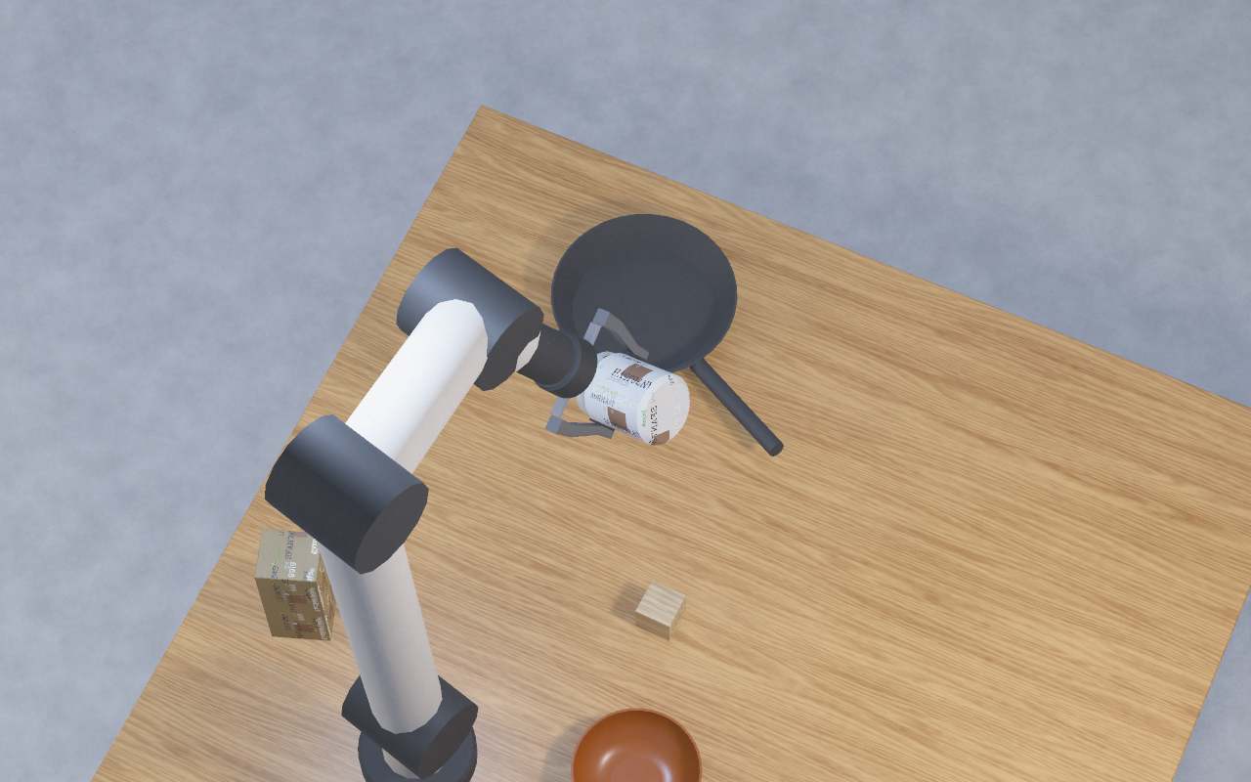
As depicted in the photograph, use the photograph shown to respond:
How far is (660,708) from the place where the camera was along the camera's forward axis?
3641 mm

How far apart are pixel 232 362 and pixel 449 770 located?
128.0 centimetres

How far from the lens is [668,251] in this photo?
3.929m

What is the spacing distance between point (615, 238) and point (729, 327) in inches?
8.18

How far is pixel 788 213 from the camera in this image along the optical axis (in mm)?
4793

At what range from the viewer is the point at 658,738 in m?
3.608

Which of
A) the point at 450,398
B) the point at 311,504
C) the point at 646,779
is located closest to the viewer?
the point at 311,504

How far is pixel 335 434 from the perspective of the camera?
9.497 feet

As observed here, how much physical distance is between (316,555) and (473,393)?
395mm

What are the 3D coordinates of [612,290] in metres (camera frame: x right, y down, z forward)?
(-0.017, -0.130, 3.903)

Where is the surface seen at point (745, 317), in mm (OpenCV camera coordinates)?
(155, -96, 3888)

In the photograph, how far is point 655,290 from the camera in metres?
3.903

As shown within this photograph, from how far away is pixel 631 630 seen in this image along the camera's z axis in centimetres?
368.8

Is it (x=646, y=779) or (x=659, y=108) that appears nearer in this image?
(x=646, y=779)

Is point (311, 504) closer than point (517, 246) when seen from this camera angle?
Yes

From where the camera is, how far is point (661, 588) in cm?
366.3

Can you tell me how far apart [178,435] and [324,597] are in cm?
108.0
